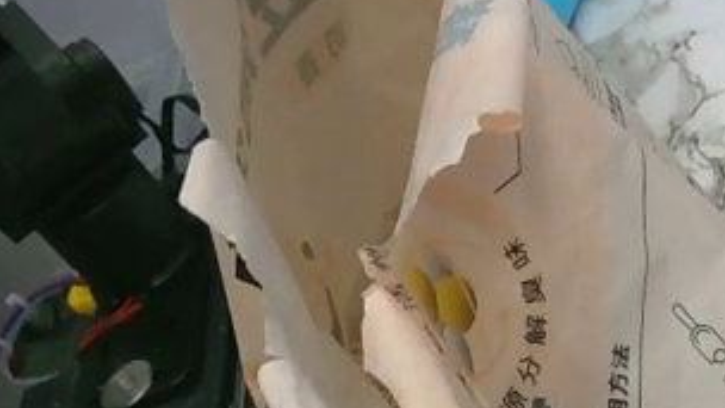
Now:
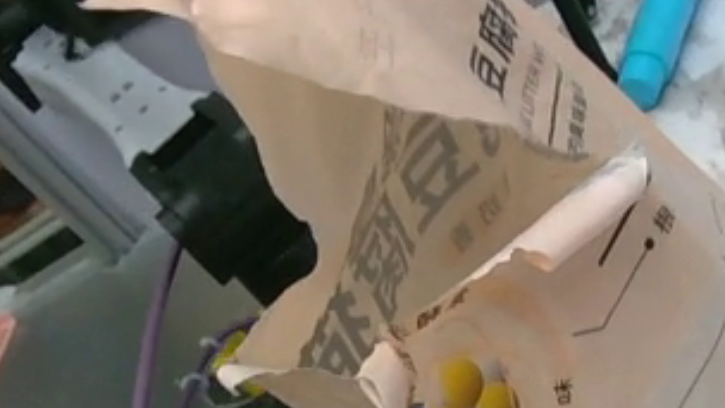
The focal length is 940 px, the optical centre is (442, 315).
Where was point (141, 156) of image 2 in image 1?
out of view
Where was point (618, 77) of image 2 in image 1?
hidden
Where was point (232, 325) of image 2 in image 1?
[47, 283]
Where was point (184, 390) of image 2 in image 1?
out of view
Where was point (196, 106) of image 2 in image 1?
out of view
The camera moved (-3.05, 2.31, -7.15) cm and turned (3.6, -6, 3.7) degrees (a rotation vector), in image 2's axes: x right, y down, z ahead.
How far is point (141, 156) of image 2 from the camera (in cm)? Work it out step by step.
Same point in image 1: out of view, so can't triangulate
Depth by eye ≈ 51.7 cm
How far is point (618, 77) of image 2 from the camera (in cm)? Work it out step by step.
Same point in image 1: hidden, so can't triangulate
Depth by eye ≈ 55.3 cm
